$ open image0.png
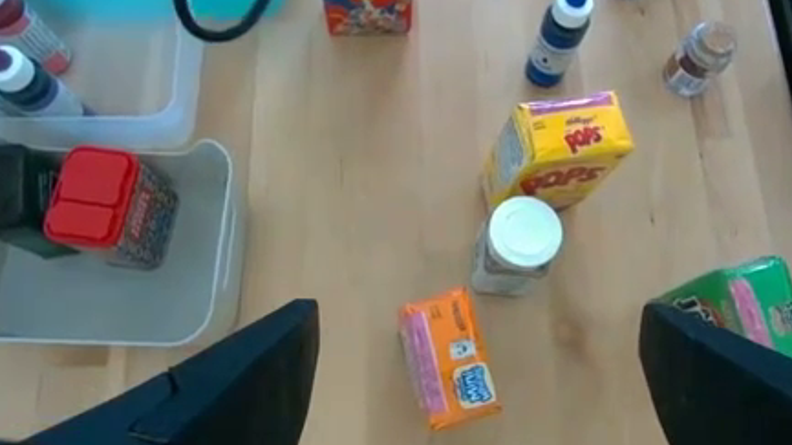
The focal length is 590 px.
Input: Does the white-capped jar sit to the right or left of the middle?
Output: right
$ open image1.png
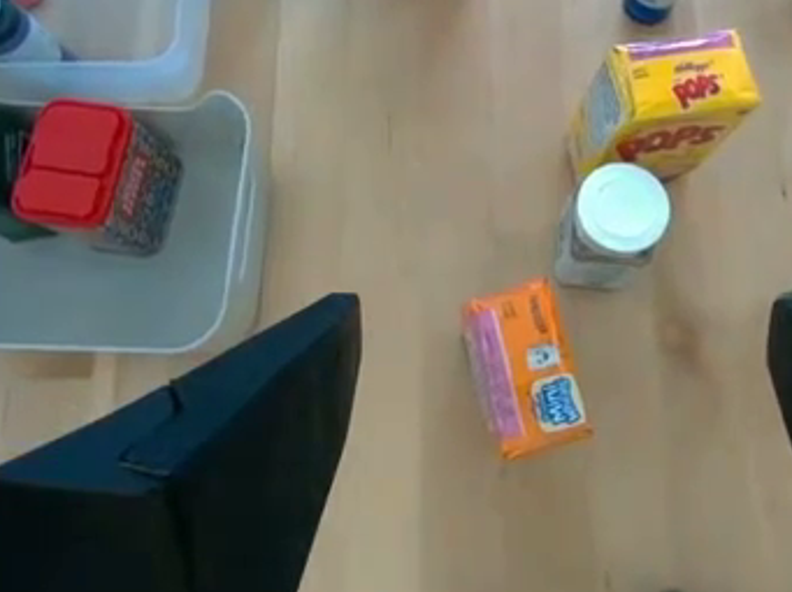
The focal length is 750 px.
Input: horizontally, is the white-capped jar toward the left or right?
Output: right
